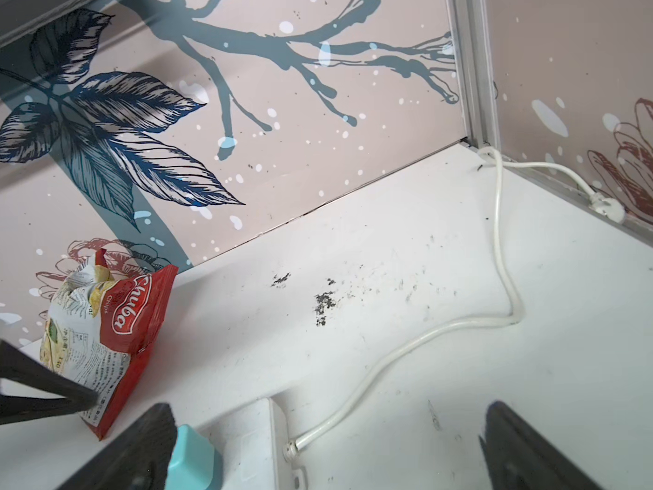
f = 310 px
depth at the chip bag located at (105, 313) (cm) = 37
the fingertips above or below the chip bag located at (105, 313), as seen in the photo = below
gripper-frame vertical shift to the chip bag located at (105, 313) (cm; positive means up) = -16
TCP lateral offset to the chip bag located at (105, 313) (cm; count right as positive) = -26
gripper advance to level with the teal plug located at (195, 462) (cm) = 6
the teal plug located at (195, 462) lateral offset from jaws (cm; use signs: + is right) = -8
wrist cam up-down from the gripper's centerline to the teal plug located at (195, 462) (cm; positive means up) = -12
